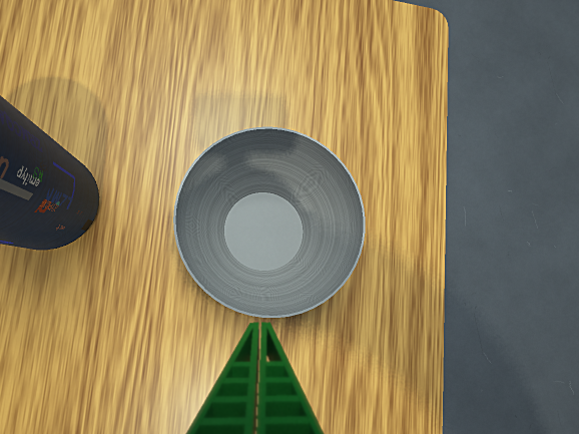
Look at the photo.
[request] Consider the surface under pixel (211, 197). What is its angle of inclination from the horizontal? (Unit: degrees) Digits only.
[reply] 55
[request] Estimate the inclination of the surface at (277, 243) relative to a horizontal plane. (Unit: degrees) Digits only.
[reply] 0
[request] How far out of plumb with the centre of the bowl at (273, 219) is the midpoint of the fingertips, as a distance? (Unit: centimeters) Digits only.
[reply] 5
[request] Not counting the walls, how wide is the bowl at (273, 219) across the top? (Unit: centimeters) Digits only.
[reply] 11
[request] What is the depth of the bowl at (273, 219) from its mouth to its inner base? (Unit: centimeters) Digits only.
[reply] 5
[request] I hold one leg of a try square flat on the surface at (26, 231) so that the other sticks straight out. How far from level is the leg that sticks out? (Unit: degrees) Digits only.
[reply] 0
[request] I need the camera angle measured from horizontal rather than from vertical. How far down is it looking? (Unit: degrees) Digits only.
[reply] 75
